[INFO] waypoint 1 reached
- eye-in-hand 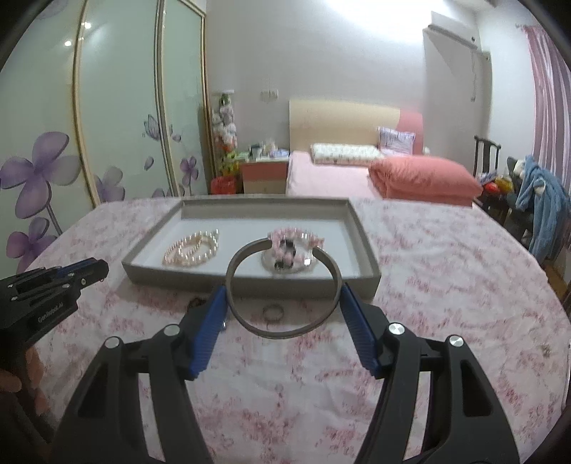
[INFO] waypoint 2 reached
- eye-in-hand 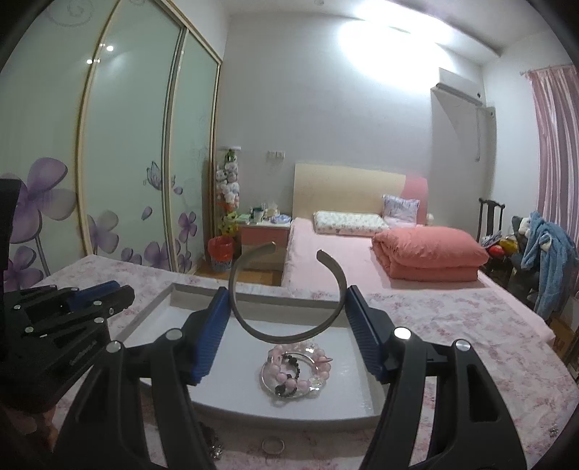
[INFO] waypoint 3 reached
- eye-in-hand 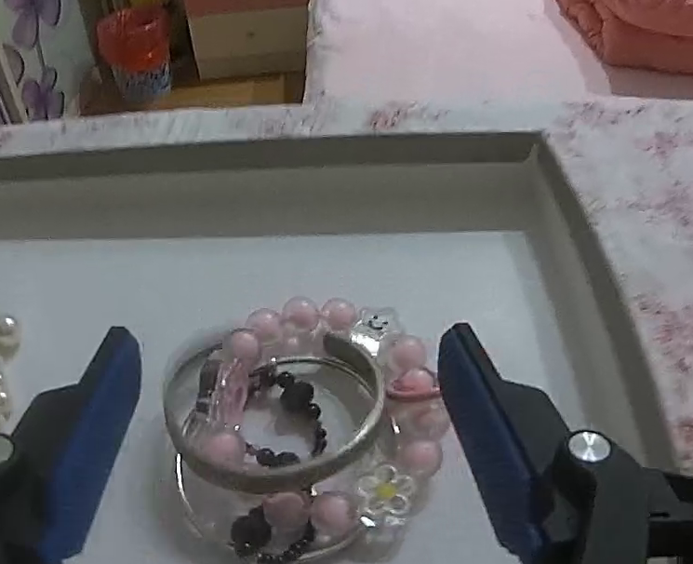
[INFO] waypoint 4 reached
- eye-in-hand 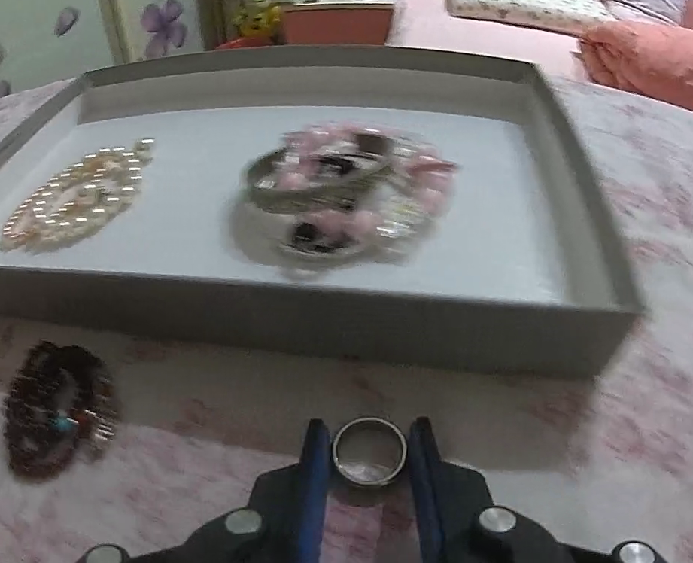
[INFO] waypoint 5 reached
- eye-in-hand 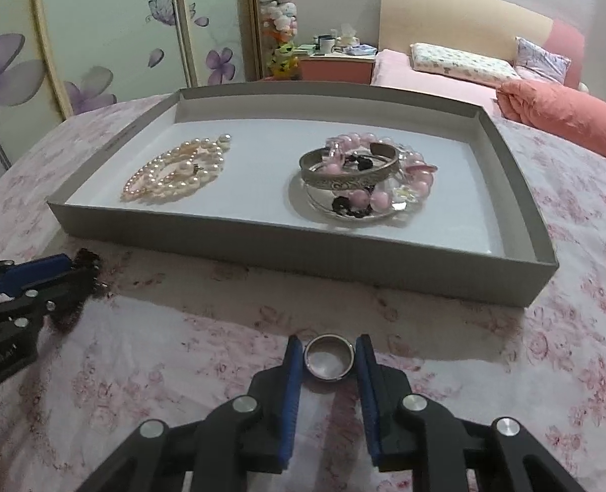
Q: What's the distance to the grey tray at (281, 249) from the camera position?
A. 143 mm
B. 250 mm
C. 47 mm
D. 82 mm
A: A. 143 mm
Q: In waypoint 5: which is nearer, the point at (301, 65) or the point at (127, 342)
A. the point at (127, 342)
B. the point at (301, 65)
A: A. the point at (127, 342)
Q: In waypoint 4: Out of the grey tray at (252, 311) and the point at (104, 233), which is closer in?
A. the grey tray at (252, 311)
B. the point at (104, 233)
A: A. the grey tray at (252, 311)
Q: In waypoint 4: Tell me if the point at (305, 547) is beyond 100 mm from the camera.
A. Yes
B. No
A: B. No
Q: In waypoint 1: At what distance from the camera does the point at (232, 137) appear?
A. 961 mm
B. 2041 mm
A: B. 2041 mm
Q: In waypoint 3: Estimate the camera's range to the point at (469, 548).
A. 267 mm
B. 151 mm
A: B. 151 mm
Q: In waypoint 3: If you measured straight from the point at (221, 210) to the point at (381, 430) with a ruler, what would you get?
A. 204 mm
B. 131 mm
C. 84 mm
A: B. 131 mm
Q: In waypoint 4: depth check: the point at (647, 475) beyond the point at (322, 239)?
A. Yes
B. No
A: B. No
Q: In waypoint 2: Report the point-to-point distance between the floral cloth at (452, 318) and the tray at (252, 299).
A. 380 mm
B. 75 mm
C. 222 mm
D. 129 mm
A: A. 380 mm
